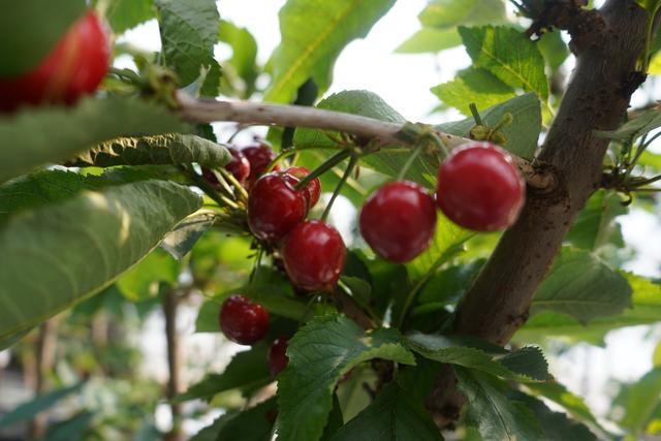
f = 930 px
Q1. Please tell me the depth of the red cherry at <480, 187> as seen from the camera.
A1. 24.5 cm.

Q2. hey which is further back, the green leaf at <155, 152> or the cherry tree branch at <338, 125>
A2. The green leaf.

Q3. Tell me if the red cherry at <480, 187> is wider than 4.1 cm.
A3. No.

